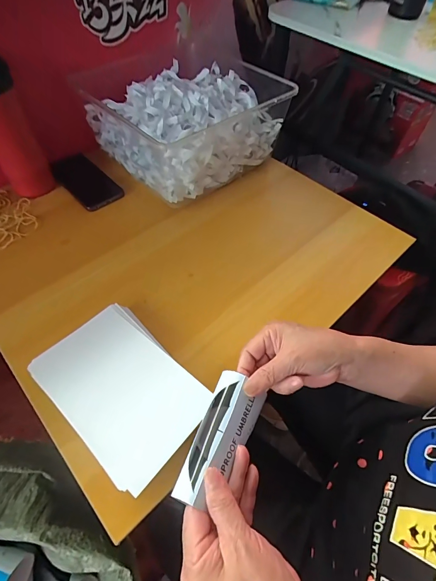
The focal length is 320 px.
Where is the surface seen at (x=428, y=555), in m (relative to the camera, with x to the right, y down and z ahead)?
(0.129, 0.163, 0.195)

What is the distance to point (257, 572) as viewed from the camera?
21.5 centimetres

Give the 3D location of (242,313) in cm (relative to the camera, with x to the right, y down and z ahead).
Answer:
(3.5, 3.3, 45.5)

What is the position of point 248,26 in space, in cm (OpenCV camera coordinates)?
(7.0, -61.0, 73.3)

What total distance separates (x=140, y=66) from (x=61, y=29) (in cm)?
13.0

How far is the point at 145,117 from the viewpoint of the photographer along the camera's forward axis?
50.9cm

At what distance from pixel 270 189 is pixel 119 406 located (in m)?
0.469

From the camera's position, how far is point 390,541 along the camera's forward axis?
0.727 ft

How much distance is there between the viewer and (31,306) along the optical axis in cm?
44.9

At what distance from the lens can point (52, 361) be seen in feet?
1.232

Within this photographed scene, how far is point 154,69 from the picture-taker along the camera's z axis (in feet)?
1.901

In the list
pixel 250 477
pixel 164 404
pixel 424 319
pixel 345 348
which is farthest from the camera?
pixel 424 319

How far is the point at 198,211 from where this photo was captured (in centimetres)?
55.3

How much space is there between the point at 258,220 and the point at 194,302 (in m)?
0.214

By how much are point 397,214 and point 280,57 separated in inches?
20.18

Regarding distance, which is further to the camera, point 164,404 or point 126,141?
point 126,141

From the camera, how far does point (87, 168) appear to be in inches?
24.15

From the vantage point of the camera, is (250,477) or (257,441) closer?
(250,477)

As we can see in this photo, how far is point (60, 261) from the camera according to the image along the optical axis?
0.502 metres

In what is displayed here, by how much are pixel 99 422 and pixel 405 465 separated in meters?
0.287

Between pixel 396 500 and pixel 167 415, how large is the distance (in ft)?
0.721

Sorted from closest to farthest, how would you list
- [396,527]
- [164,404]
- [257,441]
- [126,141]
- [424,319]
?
[396,527]
[164,404]
[257,441]
[126,141]
[424,319]

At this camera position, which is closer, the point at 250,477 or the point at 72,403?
the point at 250,477
